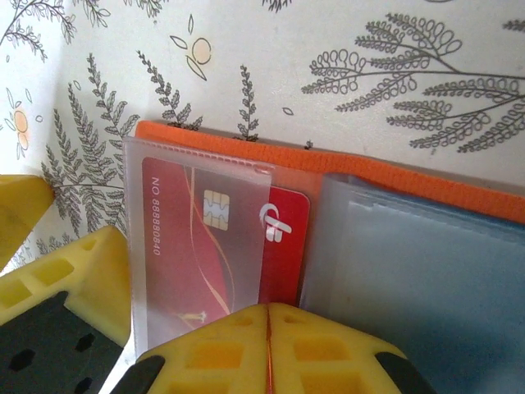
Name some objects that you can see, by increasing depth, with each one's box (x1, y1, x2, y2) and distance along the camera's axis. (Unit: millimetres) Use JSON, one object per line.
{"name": "red bank card", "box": [259, 186, 310, 305], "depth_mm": 82}
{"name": "red bank card", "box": [142, 158, 267, 348], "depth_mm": 94}

